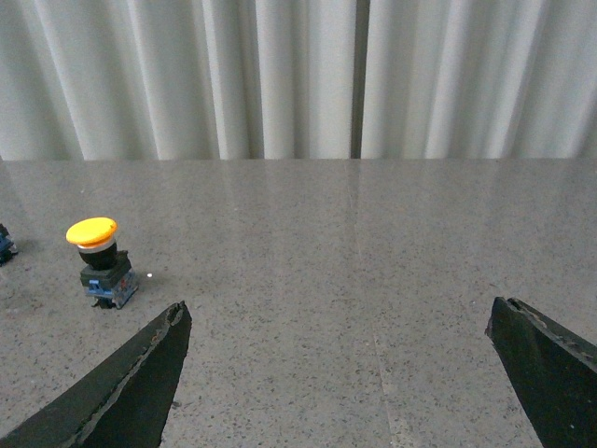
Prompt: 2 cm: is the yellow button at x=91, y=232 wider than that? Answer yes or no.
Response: yes

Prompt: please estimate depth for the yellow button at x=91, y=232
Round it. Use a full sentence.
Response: Along the camera's viewing axis, the yellow button at x=91, y=232 is 12 in out.

